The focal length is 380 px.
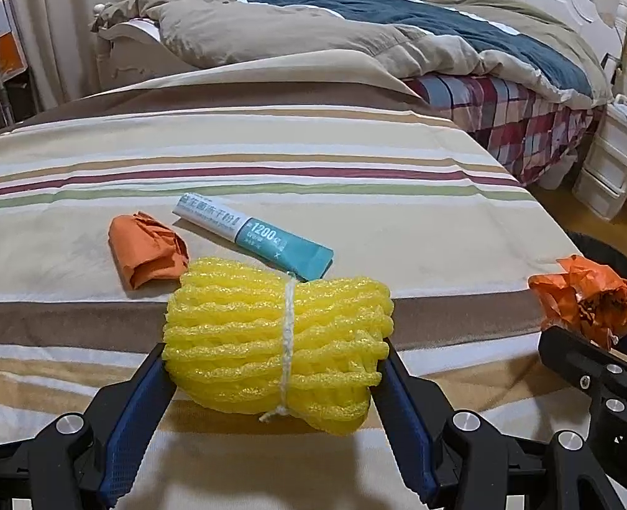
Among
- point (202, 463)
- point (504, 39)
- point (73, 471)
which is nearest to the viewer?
point (73, 471)

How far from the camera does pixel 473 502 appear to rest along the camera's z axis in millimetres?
53

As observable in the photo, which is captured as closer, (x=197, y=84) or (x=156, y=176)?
(x=156, y=176)

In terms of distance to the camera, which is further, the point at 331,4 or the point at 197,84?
the point at 331,4

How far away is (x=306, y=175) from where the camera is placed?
266mm

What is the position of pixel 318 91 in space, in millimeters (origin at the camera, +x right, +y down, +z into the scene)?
(8, -167, 367)

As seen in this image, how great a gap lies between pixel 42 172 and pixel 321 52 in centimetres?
30.0

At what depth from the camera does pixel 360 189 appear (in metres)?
0.257

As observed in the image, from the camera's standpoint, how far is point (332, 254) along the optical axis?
204 millimetres

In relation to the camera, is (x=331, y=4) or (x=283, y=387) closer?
(x=283, y=387)

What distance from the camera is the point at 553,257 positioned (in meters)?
0.224

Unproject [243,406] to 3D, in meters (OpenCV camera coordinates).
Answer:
(-0.019, 0.042, 0.098)

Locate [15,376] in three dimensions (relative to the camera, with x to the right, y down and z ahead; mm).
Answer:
(-133, 57, 128)

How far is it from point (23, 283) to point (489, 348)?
24.8 centimetres

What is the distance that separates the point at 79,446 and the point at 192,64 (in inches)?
25.71

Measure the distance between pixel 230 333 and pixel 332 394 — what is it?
0.032m

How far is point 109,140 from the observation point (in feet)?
0.948

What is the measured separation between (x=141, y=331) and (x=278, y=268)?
76 mm

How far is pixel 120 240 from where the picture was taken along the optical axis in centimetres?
18.3

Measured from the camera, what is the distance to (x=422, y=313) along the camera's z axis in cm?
18.3

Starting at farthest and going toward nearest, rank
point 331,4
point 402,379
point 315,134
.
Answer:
point 331,4, point 315,134, point 402,379

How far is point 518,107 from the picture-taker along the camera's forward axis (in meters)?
0.793

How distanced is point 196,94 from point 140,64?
851mm
